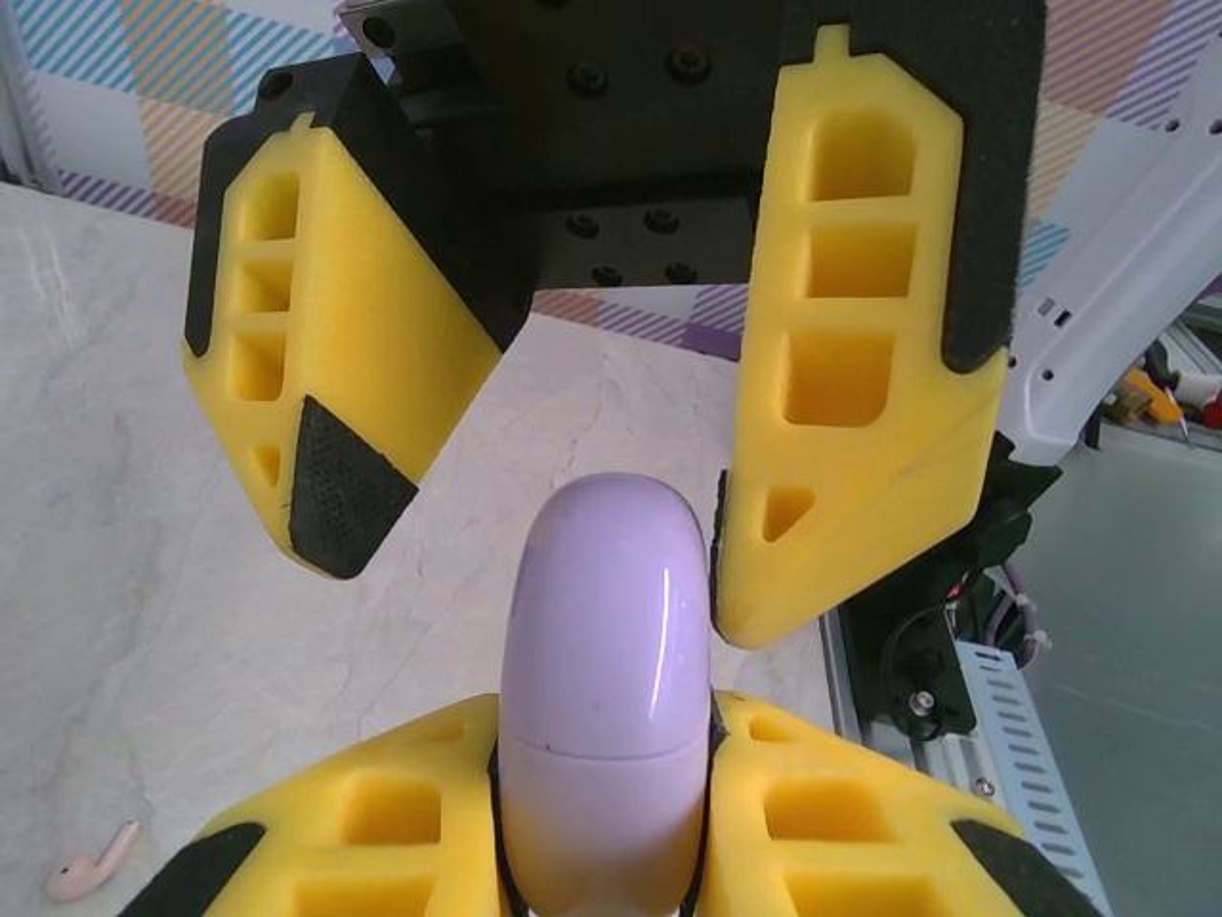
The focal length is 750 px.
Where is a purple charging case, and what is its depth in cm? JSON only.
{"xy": [596, 633], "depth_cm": 6.5}
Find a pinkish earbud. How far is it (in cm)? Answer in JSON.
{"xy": [94, 866], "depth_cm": 28.6}
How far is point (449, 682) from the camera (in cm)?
38.2
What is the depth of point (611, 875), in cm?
6.5
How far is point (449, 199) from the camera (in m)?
0.13
